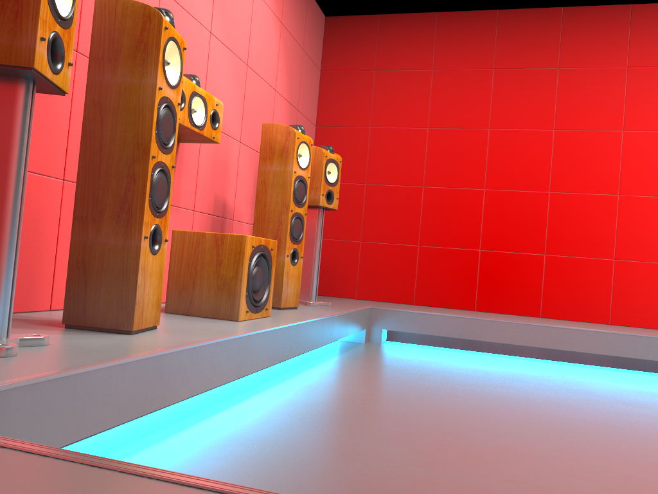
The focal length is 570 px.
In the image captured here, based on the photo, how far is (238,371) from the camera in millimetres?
1946

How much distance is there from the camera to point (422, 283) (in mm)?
4763

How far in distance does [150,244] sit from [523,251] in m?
3.48

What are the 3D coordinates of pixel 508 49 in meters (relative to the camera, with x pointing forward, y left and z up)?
(4.68, -1.47, 1.62)

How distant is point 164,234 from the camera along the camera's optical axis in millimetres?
1904

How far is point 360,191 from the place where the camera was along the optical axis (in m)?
4.95

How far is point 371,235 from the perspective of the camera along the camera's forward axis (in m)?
4.90

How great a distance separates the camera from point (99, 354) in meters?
1.37

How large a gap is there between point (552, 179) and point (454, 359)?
1873mm

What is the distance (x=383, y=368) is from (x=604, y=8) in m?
3.49

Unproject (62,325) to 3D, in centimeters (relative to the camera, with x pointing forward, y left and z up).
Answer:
(182, 85, -25)

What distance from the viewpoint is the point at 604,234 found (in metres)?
4.41

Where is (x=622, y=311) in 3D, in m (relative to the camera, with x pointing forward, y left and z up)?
(4.34, -2.24, -0.49)

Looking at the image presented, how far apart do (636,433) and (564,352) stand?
1882 millimetres

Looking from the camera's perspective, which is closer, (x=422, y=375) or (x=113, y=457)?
(x=113, y=457)

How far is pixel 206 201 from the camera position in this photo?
327 centimetres

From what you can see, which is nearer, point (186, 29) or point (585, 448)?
point (585, 448)

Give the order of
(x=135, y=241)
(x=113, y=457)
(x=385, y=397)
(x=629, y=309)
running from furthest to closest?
(x=629, y=309) → (x=385, y=397) → (x=135, y=241) → (x=113, y=457)

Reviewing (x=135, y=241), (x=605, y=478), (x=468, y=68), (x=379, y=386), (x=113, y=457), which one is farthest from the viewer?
(x=468, y=68)

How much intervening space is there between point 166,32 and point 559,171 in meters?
3.59

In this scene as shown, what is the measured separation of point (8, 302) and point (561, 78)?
4400 millimetres

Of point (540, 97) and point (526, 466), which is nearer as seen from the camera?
point (526, 466)

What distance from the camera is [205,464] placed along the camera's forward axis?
4.58 feet
